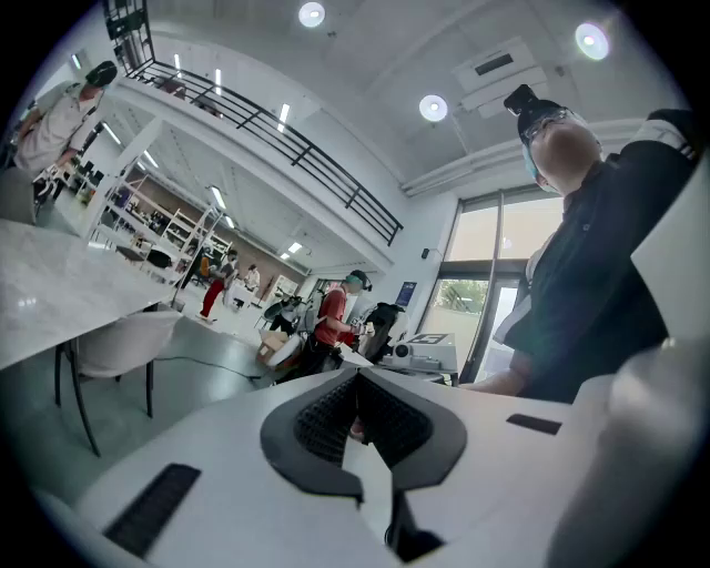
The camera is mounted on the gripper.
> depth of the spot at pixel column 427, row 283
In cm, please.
267.0 cm
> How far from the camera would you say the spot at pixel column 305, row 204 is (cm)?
261.0 cm
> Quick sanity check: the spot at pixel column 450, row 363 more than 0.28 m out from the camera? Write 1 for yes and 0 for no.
0
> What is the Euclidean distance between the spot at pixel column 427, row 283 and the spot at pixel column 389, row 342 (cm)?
118.0 cm
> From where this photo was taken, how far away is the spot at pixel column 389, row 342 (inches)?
88.2 in
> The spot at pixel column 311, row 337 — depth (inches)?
59.2 in
